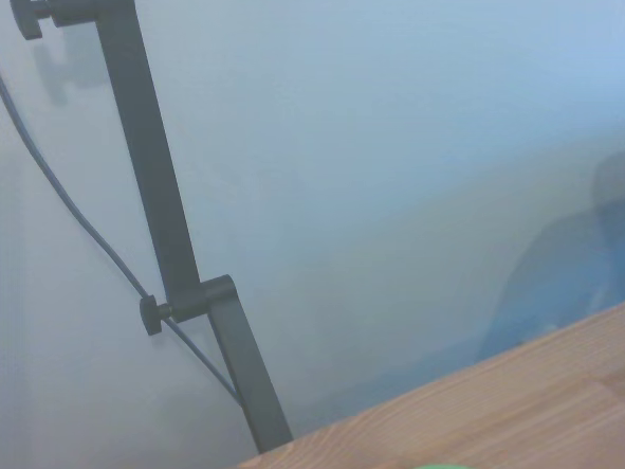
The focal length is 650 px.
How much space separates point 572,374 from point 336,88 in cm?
34.4

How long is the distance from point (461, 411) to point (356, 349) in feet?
1.319

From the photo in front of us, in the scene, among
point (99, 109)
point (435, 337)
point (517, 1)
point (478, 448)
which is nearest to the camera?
point (478, 448)

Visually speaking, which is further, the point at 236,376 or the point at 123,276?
the point at 123,276

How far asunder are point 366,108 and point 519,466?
1.280 feet

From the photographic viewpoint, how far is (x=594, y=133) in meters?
0.857

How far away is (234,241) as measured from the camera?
684 millimetres

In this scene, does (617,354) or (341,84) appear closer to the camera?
(617,354)

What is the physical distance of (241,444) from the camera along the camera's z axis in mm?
844

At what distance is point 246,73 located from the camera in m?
0.602

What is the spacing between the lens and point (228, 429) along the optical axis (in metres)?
0.820

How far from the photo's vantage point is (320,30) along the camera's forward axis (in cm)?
61.5

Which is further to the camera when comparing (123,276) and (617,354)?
(123,276)

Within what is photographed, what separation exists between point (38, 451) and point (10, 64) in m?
0.418

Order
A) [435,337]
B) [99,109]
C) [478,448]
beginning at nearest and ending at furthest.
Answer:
[478,448], [99,109], [435,337]

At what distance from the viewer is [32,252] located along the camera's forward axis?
0.595 m

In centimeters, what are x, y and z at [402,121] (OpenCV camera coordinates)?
(9.7, -12.3, 70.7)

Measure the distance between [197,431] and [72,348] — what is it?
0.211 metres

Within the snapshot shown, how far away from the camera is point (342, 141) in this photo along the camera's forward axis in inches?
26.93

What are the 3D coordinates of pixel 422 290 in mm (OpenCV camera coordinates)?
(144, 74, 853)

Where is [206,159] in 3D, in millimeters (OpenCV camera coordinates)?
(-102, -73, 624)

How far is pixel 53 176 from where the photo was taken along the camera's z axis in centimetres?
44.6

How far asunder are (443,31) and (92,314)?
460 mm
